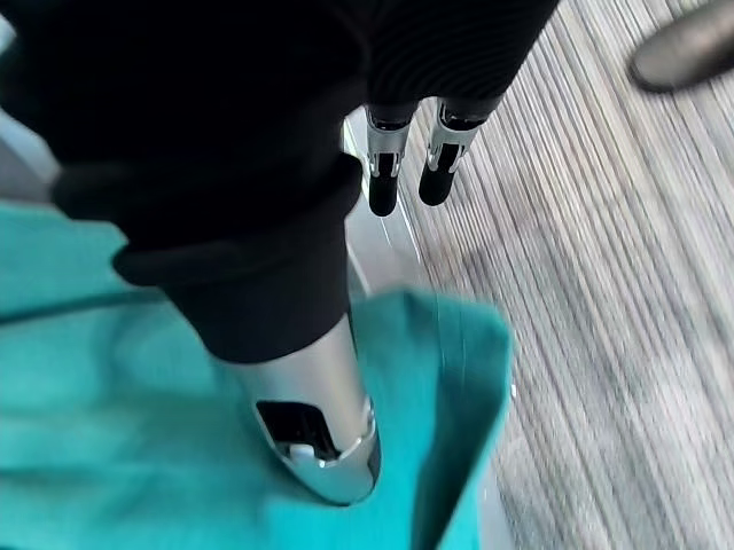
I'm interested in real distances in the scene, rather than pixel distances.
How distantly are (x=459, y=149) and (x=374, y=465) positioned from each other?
13.3cm

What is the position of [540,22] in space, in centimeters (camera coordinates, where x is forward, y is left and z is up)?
(7.2, -3.8, 5.4)

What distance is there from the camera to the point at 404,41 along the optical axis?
0.235 ft

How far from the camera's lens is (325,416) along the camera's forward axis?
7.0 cm

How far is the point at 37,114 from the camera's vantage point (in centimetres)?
4.6

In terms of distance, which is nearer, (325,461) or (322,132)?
(322,132)

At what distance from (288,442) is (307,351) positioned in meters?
0.024

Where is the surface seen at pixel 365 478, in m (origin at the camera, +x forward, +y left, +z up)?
(0.083, -0.004, -0.043)

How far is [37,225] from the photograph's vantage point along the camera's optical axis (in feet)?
0.297

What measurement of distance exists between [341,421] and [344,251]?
34mm

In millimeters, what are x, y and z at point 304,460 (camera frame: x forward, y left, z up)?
(75, 9, -35)

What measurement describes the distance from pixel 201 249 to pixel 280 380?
26mm

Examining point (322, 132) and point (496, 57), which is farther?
point (496, 57)

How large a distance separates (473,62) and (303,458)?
0.294ft

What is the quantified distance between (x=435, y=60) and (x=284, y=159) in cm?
4.8

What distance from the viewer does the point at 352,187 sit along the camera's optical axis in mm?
57

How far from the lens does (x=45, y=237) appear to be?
0.298 feet

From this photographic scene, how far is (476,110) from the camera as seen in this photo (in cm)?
12.1

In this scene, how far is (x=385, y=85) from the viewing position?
0.082 m

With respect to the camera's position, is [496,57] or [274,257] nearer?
[274,257]

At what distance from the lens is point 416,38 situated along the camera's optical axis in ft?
0.233
